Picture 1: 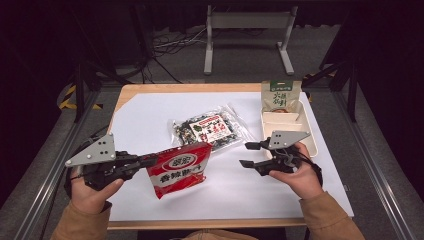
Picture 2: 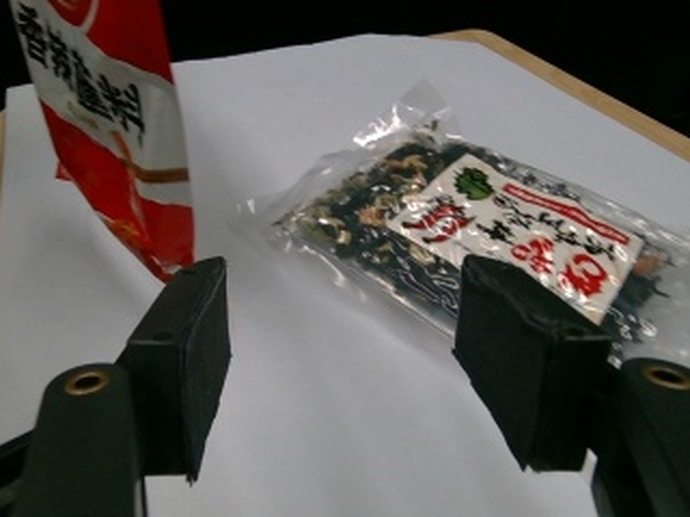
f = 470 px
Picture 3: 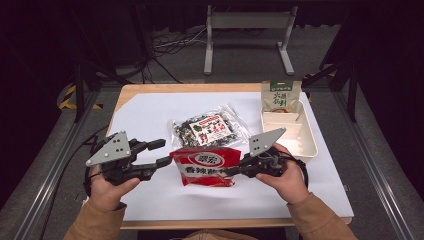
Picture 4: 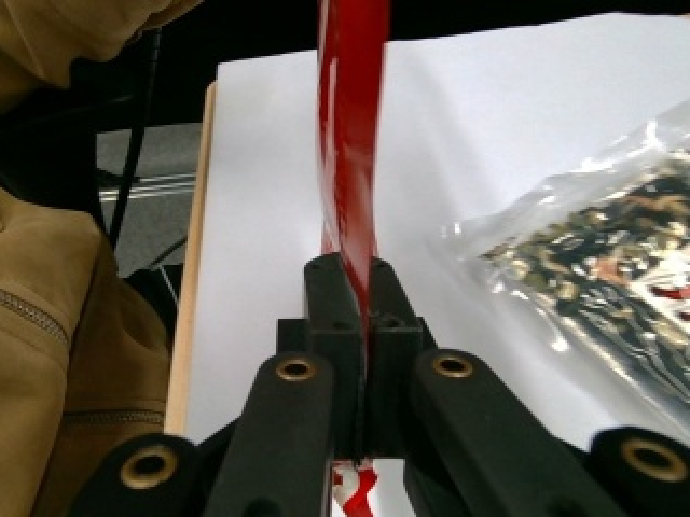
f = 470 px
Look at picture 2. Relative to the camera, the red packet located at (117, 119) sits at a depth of 0.180 m.
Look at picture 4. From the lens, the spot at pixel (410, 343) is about 0.080 m away.
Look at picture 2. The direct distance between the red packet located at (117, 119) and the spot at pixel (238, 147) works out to 0.195 m.
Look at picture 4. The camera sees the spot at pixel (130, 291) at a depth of 0.361 m.
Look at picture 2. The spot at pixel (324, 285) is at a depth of 0.276 m.
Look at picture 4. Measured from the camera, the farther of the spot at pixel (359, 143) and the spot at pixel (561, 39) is the spot at pixel (561, 39).
